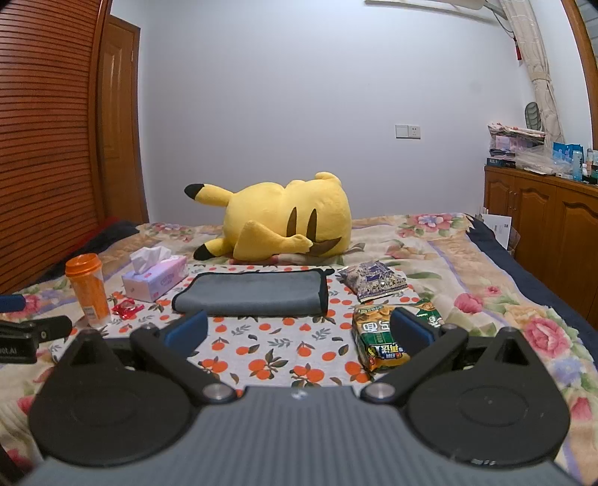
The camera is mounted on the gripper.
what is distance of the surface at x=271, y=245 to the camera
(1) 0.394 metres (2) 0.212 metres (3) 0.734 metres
(3) 0.734 metres
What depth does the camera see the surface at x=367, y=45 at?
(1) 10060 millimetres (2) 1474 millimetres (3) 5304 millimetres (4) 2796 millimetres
(2) 1474 millimetres
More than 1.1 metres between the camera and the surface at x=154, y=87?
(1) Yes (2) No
(1) Yes
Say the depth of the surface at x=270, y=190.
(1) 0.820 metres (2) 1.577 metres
(1) 0.820 metres
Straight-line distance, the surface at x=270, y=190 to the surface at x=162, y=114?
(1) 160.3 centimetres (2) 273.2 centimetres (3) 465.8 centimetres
(1) 160.3 centimetres
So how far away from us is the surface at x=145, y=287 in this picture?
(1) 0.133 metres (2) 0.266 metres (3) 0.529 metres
(3) 0.529 metres
